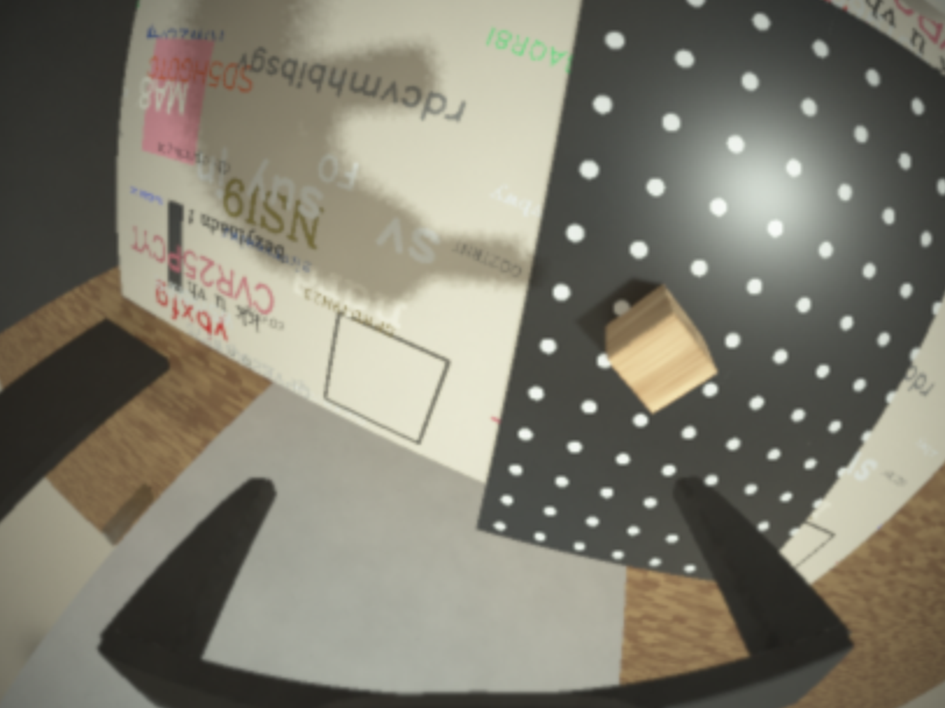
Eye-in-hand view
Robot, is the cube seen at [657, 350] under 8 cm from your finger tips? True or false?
false
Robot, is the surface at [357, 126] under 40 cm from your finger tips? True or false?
true
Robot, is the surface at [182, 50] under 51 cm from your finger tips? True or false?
true
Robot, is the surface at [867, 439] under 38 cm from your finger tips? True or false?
true
